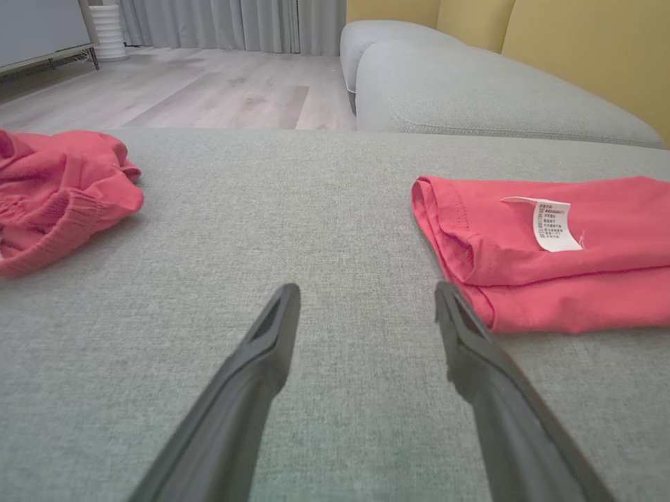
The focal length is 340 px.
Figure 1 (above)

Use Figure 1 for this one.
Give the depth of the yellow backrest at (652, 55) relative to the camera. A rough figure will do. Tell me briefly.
67 cm, roughly.

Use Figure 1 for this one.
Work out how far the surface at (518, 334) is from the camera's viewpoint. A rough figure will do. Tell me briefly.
16 cm.

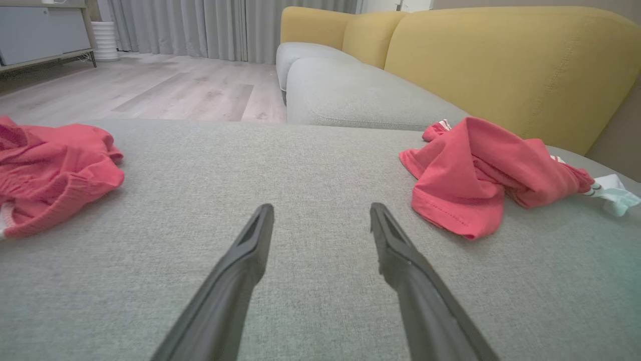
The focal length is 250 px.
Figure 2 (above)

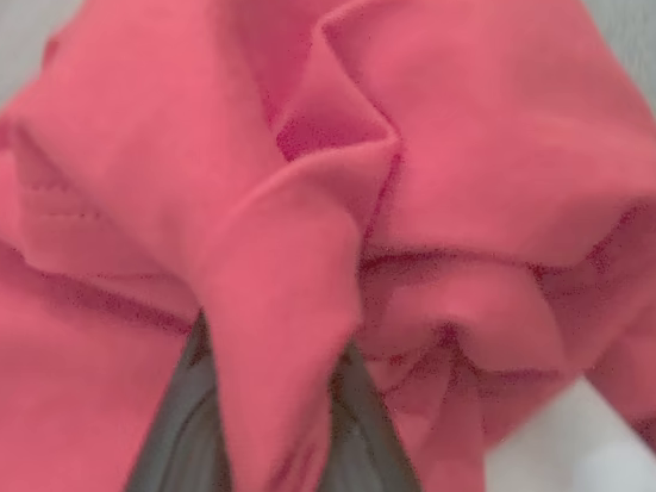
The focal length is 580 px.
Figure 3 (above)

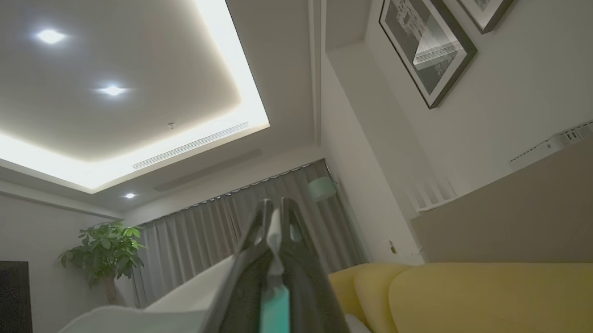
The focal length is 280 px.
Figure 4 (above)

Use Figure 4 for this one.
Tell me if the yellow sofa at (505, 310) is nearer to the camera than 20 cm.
No.

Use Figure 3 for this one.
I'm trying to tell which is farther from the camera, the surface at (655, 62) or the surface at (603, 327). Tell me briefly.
The surface at (655, 62) lies farther out.

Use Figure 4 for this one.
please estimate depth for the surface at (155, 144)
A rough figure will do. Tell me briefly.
293 cm.

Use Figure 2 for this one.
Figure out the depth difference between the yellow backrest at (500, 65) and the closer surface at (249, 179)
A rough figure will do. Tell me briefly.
The yellow backrest at (500, 65) sits 48 cm further back.

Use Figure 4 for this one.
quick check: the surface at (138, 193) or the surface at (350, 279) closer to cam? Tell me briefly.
The surface at (350, 279) is nearer.

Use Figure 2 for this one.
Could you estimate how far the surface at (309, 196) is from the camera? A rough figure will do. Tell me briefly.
Its depth is about 24 cm.

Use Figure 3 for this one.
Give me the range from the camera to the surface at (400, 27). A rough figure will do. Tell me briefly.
It's roughly 10 cm from the lens.

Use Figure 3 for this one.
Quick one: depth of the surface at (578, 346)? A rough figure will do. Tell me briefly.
About 11 cm.

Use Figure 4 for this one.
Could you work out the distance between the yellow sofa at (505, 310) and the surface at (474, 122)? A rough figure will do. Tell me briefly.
Looks like 95 cm.

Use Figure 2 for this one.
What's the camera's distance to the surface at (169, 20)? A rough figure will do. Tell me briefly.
Looks like 288 cm.

